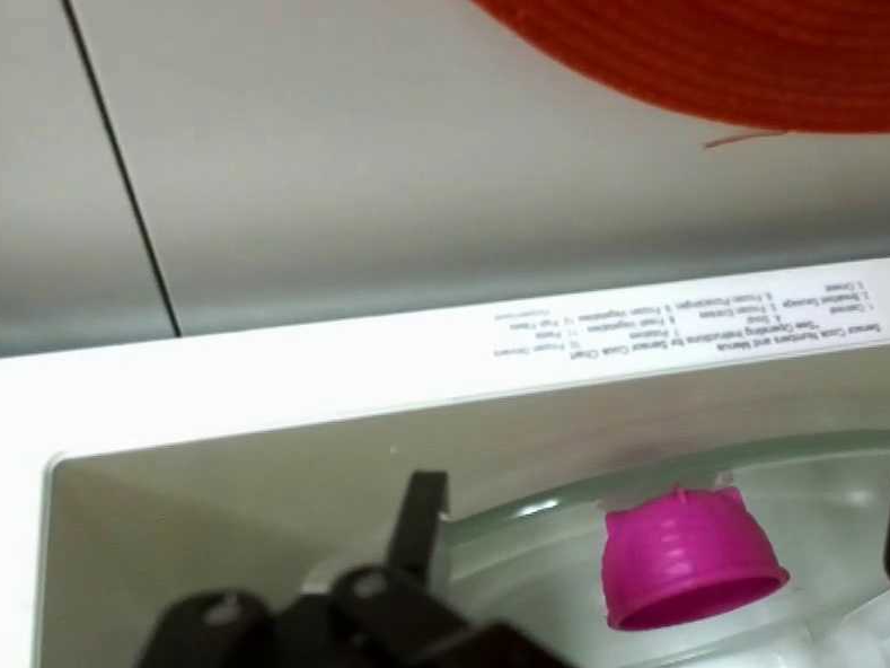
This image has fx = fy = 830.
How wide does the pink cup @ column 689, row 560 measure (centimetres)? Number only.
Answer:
5.3
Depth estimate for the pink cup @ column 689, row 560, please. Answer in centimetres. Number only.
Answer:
24.9
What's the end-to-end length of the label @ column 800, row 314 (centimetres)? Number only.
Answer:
11.9
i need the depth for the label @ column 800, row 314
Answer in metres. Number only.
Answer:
0.253
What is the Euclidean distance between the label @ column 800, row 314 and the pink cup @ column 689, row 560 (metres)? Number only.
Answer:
0.082
